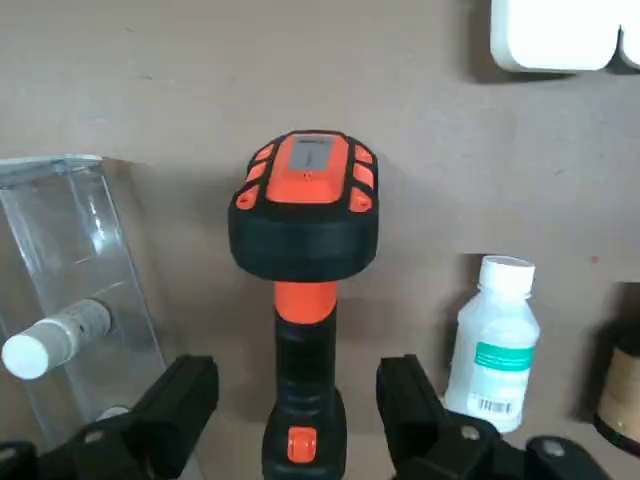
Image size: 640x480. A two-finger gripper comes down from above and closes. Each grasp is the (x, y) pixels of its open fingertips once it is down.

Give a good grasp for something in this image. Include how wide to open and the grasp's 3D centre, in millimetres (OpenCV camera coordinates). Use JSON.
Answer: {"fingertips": [[217, 205], [394, 197]], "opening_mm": 85, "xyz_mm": [-9, -20, 184]}

